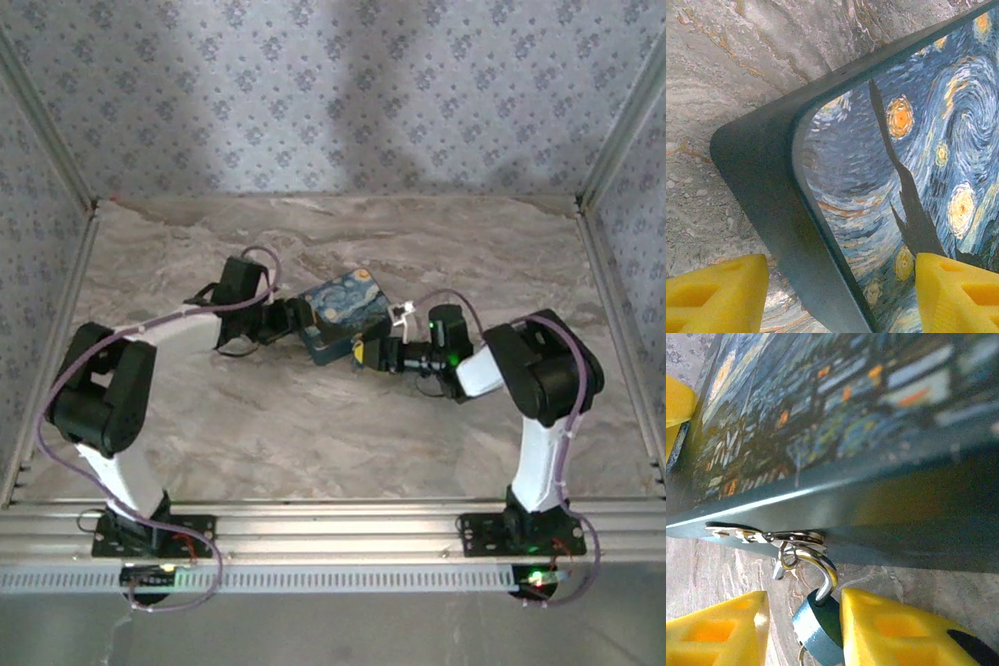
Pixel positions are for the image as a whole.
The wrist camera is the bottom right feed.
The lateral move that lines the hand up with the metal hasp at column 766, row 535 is 1.0 cm left.
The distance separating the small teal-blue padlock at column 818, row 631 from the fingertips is 1.0 cm.
